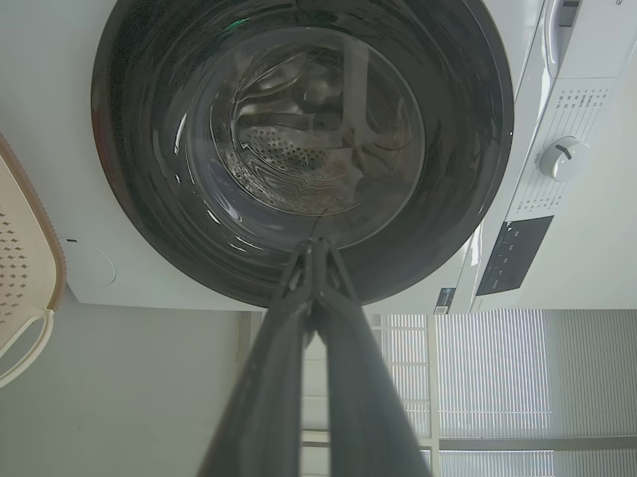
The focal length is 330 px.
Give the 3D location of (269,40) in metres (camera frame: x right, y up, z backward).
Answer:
(-0.058, 0.232, -0.371)

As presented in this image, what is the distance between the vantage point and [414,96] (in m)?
0.382

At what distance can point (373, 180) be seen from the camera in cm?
47.0

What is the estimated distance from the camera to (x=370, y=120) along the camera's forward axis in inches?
16.88

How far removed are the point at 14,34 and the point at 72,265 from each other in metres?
0.366

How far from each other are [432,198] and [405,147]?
77mm

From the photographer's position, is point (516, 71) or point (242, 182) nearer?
point (516, 71)

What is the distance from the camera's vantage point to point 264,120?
450 mm

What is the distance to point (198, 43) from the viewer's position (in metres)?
0.346

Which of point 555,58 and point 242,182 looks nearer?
point 555,58

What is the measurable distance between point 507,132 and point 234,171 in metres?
0.370

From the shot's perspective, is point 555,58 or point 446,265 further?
point 446,265

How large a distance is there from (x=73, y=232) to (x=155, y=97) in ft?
0.983

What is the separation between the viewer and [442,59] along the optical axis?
1.087 ft

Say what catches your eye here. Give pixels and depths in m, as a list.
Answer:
- door (462, 165): 0.391 m
- control dial (564, 159): 0.412 m

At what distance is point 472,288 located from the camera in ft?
1.844

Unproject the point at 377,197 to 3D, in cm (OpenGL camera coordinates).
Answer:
(8.6, 6.0, -47.7)

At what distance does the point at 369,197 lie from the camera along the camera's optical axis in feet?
1.586
